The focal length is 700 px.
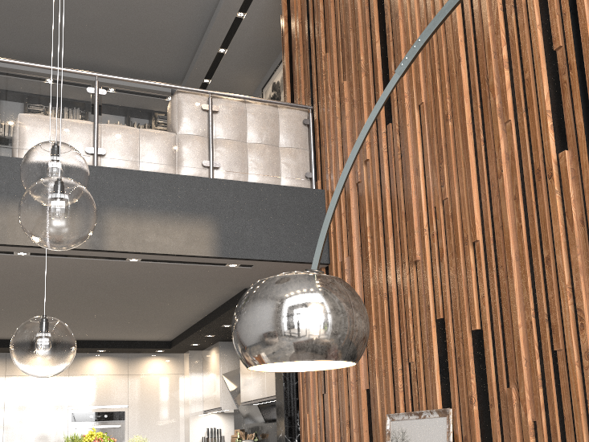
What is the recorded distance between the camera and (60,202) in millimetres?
2222

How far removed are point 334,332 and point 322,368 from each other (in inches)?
10.3

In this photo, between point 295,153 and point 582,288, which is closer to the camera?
point 582,288

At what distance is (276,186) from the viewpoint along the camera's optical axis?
5.47 m

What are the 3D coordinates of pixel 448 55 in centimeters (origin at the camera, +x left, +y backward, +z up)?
(-87, -407, 93)

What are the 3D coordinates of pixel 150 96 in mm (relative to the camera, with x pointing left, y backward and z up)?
(1060, -5400, 912)

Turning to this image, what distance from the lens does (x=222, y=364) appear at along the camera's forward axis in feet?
28.0

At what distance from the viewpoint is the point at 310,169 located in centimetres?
577

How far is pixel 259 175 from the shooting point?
5565 mm

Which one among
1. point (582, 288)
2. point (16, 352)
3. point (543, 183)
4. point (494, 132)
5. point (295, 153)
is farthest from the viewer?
point (295, 153)

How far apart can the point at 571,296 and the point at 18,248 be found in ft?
11.5

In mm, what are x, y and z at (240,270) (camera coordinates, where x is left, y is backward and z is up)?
(422, -5540, -391)

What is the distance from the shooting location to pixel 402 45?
459 cm

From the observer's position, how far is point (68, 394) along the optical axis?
350 inches

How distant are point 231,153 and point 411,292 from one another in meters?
1.96

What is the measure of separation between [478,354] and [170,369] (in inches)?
258

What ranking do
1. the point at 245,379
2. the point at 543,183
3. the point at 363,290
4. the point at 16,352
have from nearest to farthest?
the point at 16,352 < the point at 543,183 < the point at 363,290 < the point at 245,379

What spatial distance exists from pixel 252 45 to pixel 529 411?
6.12m

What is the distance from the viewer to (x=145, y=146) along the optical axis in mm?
5267

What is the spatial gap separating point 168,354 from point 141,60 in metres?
3.79

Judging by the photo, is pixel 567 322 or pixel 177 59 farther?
pixel 177 59

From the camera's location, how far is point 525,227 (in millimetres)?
3329
